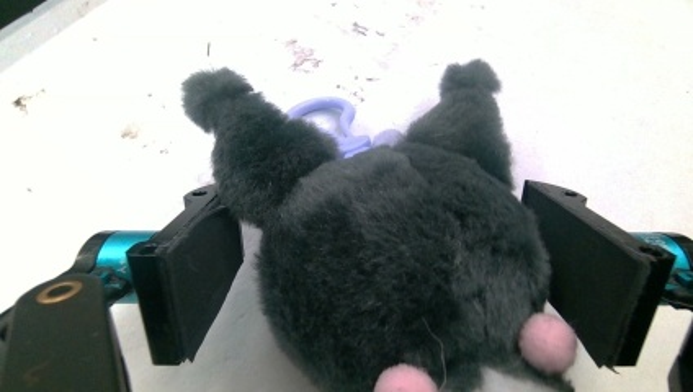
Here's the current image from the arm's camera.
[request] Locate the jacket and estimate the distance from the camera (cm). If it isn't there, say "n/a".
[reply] n/a
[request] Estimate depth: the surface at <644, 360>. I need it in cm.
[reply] 9.8 cm
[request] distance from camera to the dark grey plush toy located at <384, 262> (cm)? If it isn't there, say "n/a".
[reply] 6.9 cm
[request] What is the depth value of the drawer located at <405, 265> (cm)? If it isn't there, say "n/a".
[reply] n/a
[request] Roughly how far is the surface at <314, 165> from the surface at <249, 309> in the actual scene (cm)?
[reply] 5.0 cm
